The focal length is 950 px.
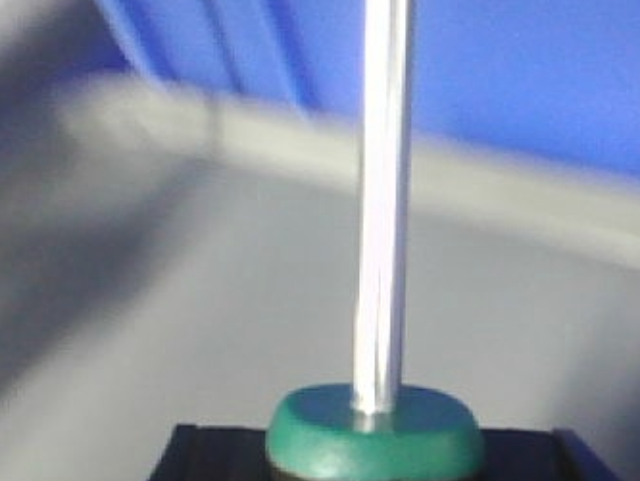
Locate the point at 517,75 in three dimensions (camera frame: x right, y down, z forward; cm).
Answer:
(5.5, -4.6, 26.1)

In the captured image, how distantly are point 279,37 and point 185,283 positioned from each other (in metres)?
0.083

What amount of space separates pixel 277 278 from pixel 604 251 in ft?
0.320

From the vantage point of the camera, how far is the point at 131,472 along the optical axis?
259mm

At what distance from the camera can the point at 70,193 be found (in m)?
0.343

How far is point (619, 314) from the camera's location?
248mm

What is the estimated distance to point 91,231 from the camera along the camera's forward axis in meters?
0.327

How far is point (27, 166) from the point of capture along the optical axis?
1.157 feet

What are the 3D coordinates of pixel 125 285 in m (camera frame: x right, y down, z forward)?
(-0.061, 0.014, 0.306)

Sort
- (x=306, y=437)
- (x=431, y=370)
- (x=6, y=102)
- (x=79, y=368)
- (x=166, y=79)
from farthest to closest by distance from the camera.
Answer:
1. (x=6, y=102)
2. (x=166, y=79)
3. (x=79, y=368)
4. (x=431, y=370)
5. (x=306, y=437)

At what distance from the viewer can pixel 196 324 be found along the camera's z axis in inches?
11.32

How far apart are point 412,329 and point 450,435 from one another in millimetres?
160

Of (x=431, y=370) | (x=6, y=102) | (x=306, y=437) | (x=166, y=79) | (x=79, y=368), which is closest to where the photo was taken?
(x=306, y=437)

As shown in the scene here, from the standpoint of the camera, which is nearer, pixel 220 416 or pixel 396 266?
pixel 396 266

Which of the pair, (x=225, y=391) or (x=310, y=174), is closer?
(x=225, y=391)

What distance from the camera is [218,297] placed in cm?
29.3

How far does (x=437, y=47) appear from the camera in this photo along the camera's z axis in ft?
0.885

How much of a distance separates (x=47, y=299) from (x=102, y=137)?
0.250ft

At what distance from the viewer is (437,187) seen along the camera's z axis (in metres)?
0.293

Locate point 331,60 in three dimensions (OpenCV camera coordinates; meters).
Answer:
(0.004, -0.057, 0.300)

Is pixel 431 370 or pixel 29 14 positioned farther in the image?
pixel 29 14

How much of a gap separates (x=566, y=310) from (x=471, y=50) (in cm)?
7.7

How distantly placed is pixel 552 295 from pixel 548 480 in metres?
0.161
